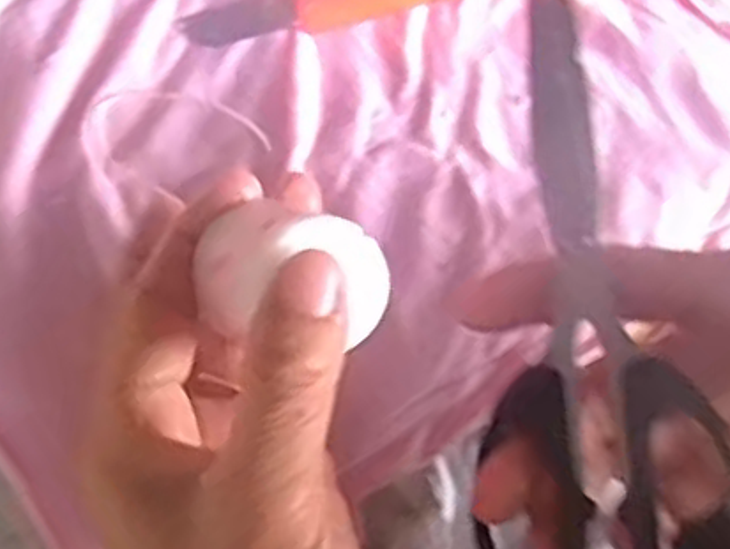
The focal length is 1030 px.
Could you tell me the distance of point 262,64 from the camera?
35.4cm

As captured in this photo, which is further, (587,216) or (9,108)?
(9,108)

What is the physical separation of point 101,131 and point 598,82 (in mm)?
169

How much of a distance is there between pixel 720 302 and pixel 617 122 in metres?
0.094

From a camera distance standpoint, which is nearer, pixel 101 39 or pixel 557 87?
pixel 557 87

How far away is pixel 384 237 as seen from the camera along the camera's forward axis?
0.328 m

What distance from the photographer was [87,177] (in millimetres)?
330

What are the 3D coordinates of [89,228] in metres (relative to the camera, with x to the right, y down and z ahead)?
(-0.087, -0.015, 0.322)

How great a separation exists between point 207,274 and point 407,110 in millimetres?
117

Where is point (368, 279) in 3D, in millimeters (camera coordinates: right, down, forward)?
(1, 1, 240)

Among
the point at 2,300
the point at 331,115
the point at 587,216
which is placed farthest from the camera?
the point at 331,115

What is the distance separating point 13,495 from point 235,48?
165 millimetres

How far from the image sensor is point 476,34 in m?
0.361

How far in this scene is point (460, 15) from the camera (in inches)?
14.39

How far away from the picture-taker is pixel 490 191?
1.100 ft

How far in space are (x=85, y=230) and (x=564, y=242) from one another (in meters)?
0.149

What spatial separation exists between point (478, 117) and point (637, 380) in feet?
0.385

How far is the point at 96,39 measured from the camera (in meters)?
0.353

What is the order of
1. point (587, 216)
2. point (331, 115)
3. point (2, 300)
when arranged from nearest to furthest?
point (587, 216) → point (2, 300) → point (331, 115)

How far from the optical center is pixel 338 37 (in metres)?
0.362

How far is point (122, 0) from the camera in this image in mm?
360

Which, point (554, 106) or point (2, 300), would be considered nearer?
point (554, 106)

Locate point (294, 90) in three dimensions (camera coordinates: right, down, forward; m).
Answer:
(-0.024, -0.063, 0.349)
